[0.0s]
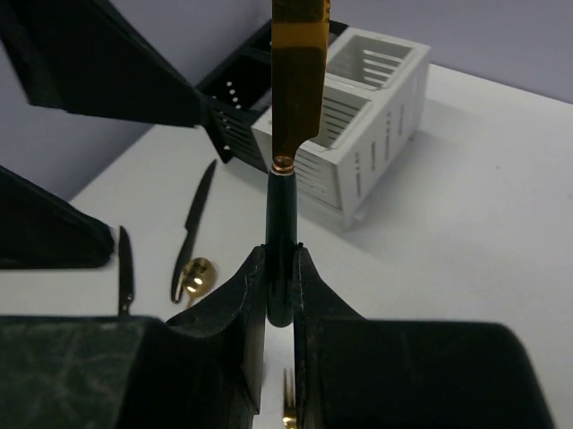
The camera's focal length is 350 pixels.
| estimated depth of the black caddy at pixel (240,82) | 451 mm |
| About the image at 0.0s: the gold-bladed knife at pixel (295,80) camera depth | 106 mm |
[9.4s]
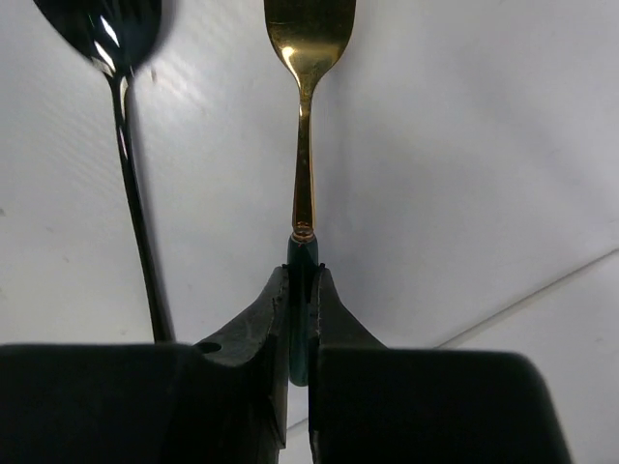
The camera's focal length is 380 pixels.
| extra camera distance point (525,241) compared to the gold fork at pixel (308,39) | 64 mm |
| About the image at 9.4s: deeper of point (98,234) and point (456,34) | point (98,234) |
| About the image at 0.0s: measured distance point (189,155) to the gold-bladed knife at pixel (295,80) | 469 mm |
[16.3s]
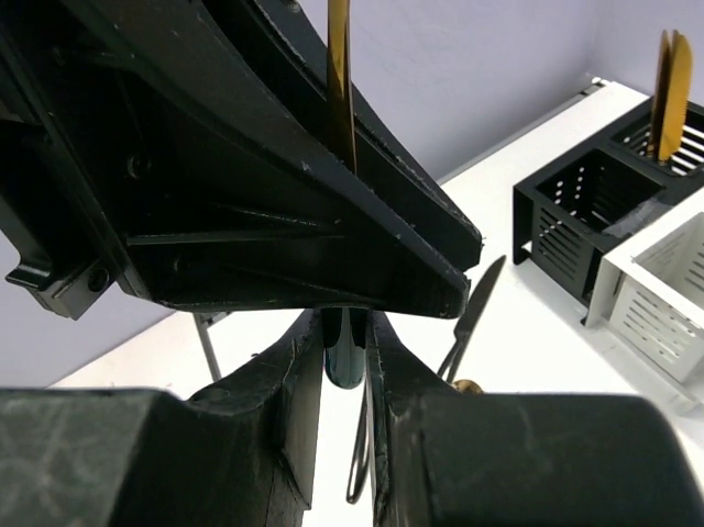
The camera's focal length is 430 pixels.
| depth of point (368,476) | 418 mm |
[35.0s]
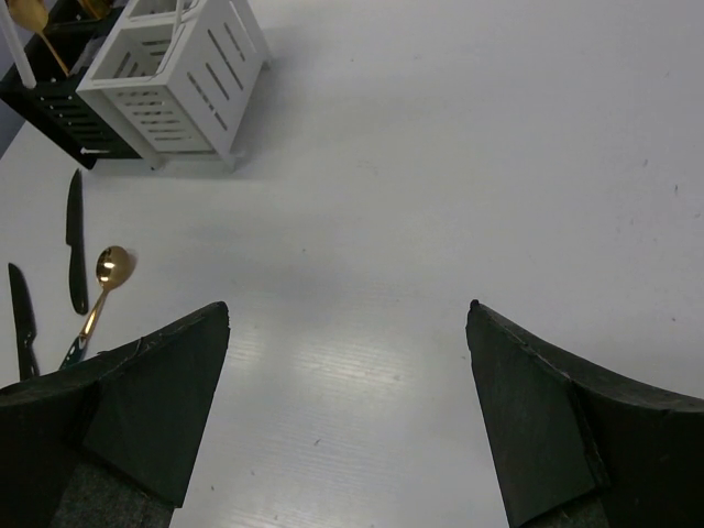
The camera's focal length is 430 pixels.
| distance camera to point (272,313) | 410 mm |
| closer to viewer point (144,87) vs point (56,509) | point (56,509) |
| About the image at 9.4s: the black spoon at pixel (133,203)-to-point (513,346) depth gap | 57 mm |
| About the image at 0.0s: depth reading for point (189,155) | 543 mm |
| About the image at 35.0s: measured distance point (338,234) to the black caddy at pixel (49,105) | 350 mm |
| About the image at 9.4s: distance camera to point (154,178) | 144 mm |
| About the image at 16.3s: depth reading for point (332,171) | 86 mm |
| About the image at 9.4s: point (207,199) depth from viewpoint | 150 mm |
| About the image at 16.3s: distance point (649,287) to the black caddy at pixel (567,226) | 92 mm |
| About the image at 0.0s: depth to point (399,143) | 437 mm |
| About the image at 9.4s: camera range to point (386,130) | 143 mm |
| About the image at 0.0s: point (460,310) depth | 358 mm |
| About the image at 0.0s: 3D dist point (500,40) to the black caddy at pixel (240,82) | 353 mm |
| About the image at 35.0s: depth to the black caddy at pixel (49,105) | 465 mm |
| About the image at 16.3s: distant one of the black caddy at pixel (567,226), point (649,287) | the black caddy at pixel (567,226) |
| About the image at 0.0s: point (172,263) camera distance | 449 mm |
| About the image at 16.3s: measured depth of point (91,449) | 31 mm |
